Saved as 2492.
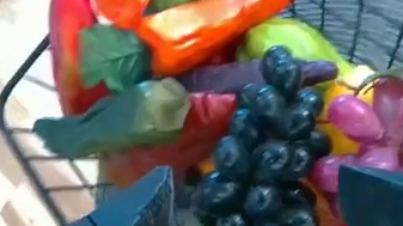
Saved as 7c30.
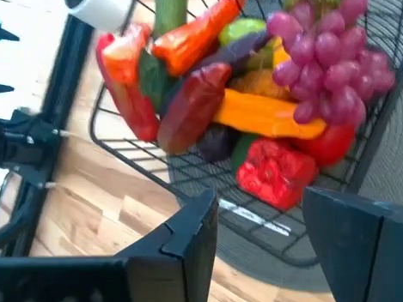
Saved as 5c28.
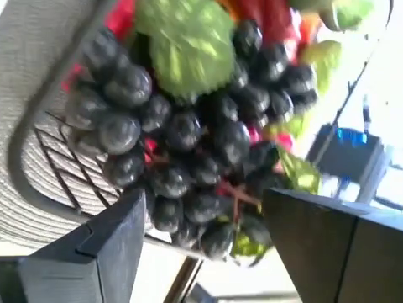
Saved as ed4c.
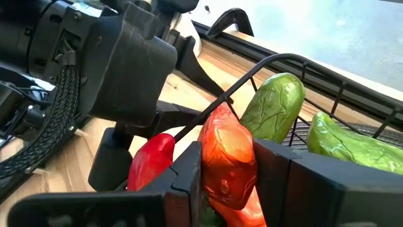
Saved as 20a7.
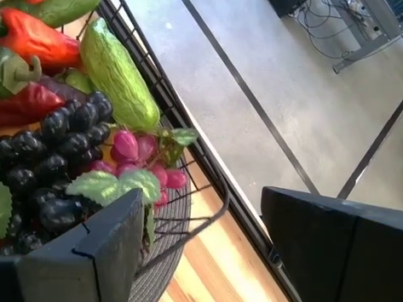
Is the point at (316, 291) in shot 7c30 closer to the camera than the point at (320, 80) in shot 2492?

nope

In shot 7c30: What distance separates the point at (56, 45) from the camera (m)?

0.662 m

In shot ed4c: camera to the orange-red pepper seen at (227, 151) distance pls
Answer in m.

0.085 m

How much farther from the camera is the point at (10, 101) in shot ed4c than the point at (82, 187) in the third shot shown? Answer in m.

0.097 m

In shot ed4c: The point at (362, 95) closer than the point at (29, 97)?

yep

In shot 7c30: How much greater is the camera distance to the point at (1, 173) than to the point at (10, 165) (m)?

0.182 m

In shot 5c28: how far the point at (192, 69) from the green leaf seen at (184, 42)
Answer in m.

0.012 m

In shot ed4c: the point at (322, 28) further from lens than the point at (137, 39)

yep

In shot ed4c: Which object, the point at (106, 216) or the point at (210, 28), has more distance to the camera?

the point at (210, 28)

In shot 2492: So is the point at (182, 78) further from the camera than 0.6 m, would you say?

nope

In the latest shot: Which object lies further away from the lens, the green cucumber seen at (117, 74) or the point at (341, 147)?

the point at (341, 147)

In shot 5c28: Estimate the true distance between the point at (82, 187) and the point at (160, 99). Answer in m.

0.151 m

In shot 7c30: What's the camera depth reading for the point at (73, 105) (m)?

0.594 m

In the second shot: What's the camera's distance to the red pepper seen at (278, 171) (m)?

0.242 m

